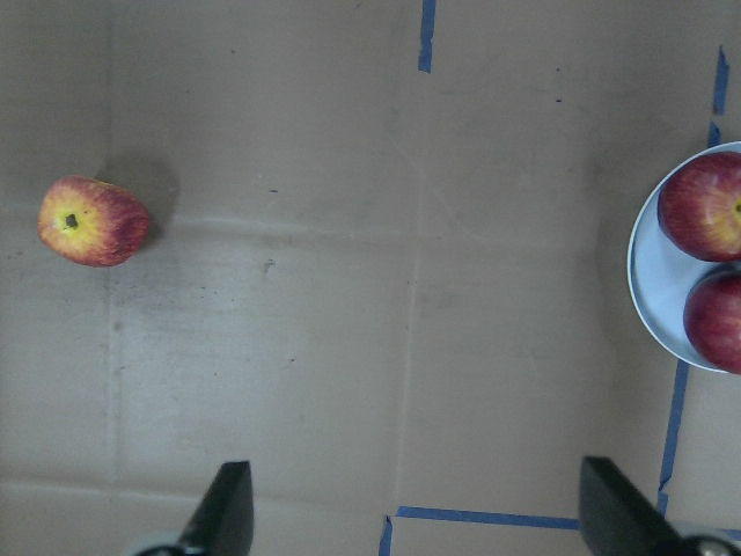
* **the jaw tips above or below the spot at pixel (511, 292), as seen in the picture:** below
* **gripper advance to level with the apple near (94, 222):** 22.7 centimeters
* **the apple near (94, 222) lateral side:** left
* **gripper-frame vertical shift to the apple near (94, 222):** 7.5 centimeters up
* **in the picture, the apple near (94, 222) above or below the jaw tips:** above
